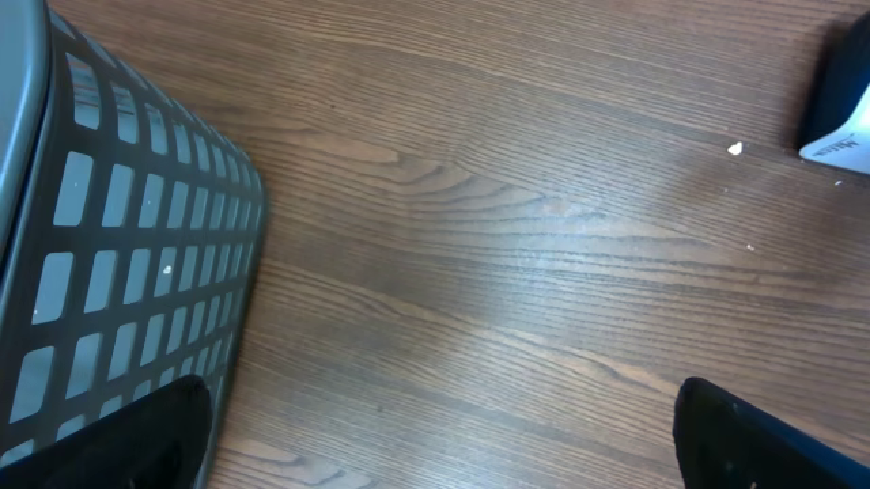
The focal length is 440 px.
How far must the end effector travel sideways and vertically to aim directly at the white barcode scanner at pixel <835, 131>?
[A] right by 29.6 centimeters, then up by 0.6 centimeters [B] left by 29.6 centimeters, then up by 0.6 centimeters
A
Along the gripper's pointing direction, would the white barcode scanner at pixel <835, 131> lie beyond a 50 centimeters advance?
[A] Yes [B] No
B
